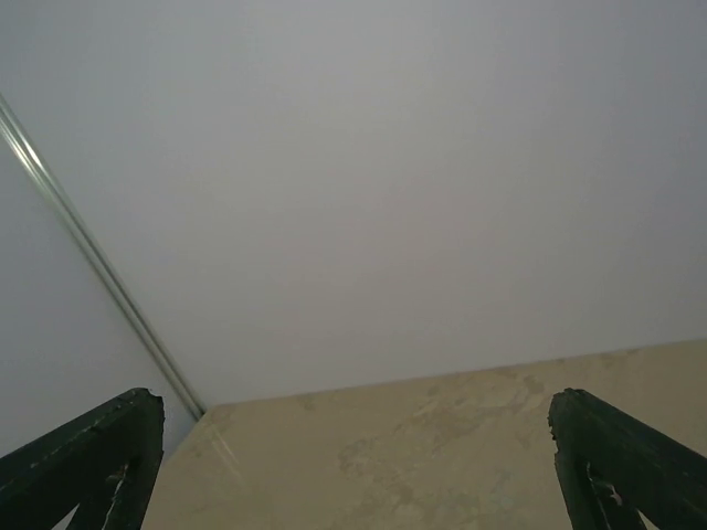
How far into the scene is point (309, 510), counting from the camera? Use cm.
Approximately 66.1 centimetres.
How far into the scene is point (166, 33), counting from the camera? Use cm.
Approximately 67.7 centimetres.
How far into the scene is point (630, 299), counting from the camera? Use cm.
Approximately 65.8 centimetres.
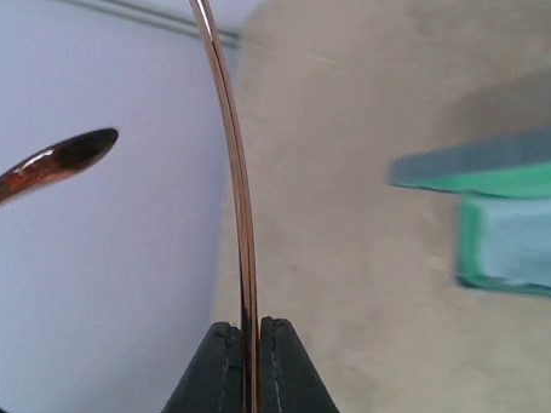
How far into the scene is point (501, 300), counting from the camera? Use cm.
Approximately 32.6 centimetres.
How far into the scene is point (217, 378), counting from the camera? Use cm.
Approximately 7.0 centimetres.
How far into the scene is point (494, 211), counting from the camera? Use cm.
Approximately 33.4 centimetres.
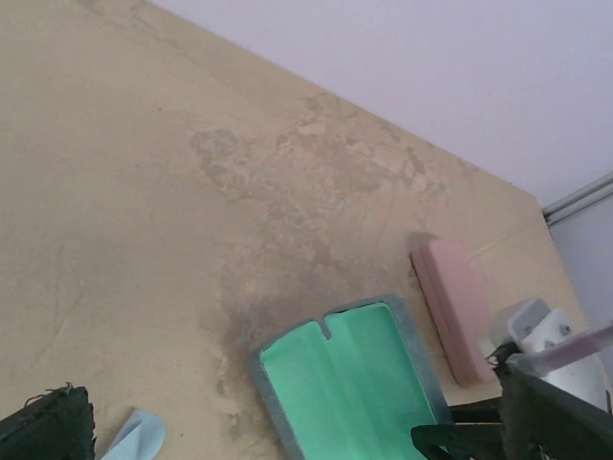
How far into the scene is point (199, 250), counting from the camera? Use cm.
Approximately 36.2 centimetres.
How far into the scene is point (578, 167), counting from the camera? Use cm.
Approximately 77.8 centimetres.
How far into the scene is point (185, 444), counting from the camera? Use cm.
Approximately 28.1 centimetres.
